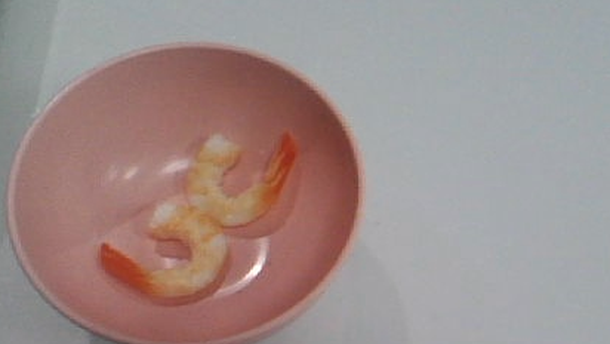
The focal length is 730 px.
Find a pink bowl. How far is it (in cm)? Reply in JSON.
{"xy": [113, 144], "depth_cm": 31.4}
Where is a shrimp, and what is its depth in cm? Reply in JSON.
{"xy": [218, 156], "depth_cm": 32.8}
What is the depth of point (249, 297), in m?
0.312
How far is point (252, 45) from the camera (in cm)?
38.1
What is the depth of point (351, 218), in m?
0.277
